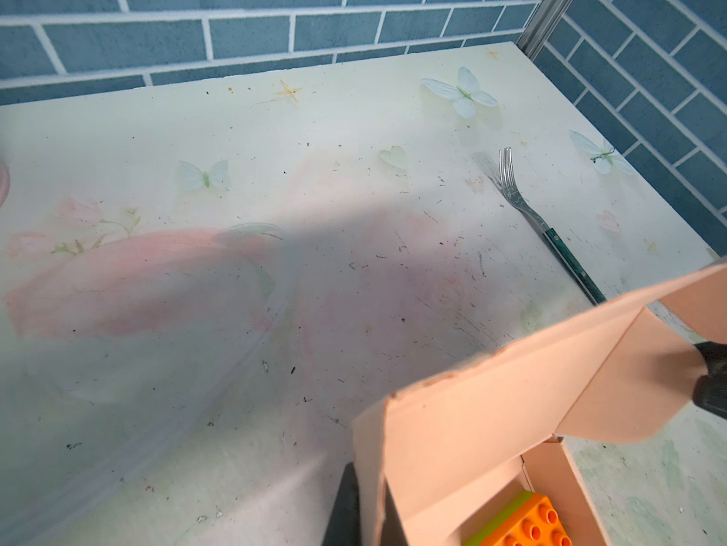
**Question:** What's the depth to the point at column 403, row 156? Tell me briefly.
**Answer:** Close to 366mm.

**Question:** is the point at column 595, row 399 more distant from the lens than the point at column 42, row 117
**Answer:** no

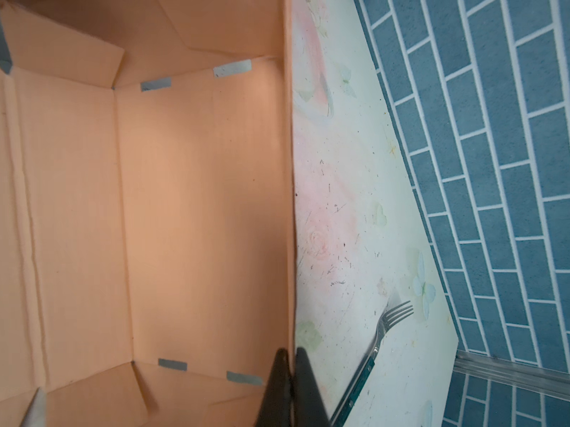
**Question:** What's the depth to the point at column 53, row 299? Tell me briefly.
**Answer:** Close to 119mm.

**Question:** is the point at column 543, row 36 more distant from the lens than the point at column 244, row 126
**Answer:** yes

